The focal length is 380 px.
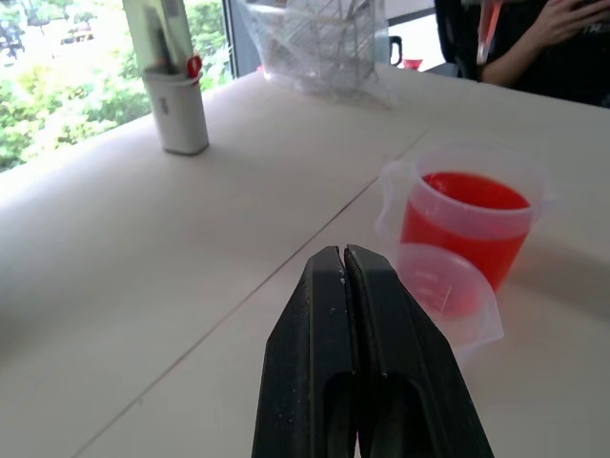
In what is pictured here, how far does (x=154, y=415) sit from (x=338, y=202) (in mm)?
248

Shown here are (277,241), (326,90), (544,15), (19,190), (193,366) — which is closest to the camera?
(193,366)

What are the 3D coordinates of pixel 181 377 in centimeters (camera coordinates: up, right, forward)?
(-9.4, -8.1, 24.2)

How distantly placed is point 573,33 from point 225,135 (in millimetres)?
858

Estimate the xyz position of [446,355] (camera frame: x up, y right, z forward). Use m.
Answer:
(-0.021, 0.024, 0.063)

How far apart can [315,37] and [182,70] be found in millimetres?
223

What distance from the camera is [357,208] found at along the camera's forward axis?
378mm

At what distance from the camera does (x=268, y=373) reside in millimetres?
61

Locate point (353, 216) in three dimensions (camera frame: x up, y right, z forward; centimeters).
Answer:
(1.5, 4.6, 36.8)

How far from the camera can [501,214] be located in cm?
23.0

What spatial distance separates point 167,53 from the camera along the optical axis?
40.6 centimetres

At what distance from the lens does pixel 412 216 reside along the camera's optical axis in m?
0.269

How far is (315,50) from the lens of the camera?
55.6cm

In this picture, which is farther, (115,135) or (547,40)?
(547,40)

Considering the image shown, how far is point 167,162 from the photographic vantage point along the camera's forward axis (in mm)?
452

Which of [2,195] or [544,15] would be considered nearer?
[2,195]

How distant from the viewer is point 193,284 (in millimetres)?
302

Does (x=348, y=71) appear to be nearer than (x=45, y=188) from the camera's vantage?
No

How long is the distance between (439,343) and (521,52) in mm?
1059

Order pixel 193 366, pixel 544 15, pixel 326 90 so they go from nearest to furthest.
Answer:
pixel 193 366 → pixel 326 90 → pixel 544 15

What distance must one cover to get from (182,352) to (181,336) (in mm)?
13

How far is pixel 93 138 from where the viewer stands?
1.628 ft

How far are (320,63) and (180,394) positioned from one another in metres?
0.500
